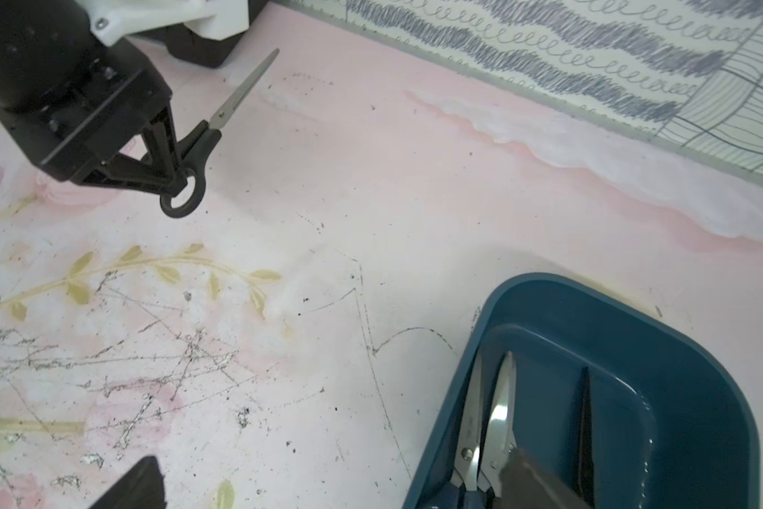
1. Tell me the gap between the fingertips and the blue storage box near x=676, y=445. Measure in centimeters. A rough figure will do.
around 30 cm
